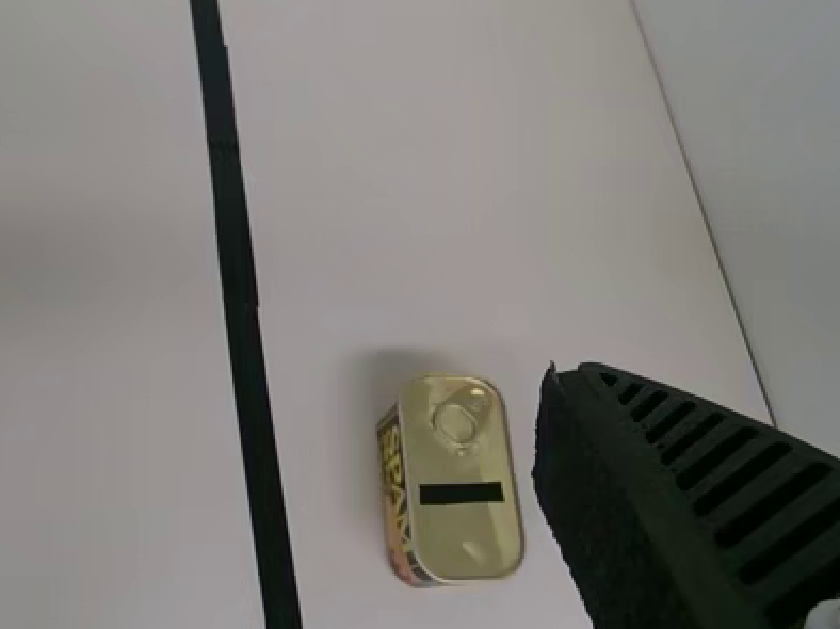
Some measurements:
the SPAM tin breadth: 6.5 cm
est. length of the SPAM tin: 9.9 cm
